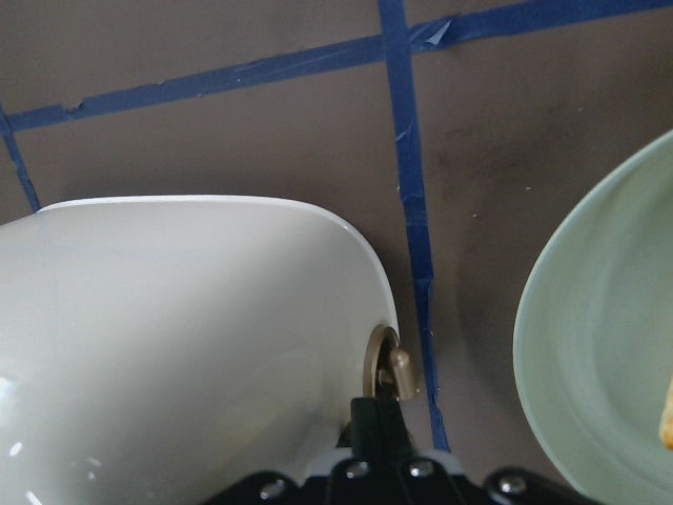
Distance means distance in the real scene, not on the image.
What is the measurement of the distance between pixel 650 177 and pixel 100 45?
0.821 feet

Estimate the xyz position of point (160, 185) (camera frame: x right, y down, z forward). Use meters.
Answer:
(-0.099, -0.034, 0.263)

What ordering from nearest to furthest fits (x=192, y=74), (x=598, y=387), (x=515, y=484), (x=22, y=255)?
(x=515, y=484) → (x=22, y=255) → (x=598, y=387) → (x=192, y=74)

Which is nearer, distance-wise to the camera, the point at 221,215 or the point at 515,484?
the point at 515,484

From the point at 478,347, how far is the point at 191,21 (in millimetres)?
199

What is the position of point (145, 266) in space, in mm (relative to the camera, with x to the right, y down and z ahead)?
(-65, 6, 160)

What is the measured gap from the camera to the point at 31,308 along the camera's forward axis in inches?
5.46

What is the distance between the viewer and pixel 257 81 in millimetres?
218

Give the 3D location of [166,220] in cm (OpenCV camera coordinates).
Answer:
(-7.3, -1.2, 20.1)

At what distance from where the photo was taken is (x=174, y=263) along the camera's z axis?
161 millimetres

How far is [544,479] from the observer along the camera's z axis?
0.355 ft

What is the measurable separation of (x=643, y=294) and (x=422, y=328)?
0.308 feet

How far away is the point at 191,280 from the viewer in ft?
0.496

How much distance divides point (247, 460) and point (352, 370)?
55 millimetres

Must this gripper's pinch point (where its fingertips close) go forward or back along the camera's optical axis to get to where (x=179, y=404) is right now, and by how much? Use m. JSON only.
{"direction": "back", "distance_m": 0.036}

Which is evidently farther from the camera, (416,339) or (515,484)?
(416,339)

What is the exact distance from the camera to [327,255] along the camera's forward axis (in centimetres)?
18.7

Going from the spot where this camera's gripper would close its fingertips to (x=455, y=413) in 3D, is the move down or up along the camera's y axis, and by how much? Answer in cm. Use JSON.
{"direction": "down", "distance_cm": 2.4}

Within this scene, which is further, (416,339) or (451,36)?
(416,339)

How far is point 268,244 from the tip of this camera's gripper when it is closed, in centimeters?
7.4

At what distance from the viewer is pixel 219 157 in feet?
0.792

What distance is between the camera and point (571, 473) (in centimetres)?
20.5

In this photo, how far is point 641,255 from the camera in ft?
0.596

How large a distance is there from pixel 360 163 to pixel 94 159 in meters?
0.160

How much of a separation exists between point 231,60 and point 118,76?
2.72 inches

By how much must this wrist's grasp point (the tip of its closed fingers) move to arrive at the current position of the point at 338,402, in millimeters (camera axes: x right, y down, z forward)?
(-12, -9, 4)

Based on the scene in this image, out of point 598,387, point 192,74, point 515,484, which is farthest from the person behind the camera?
point 192,74
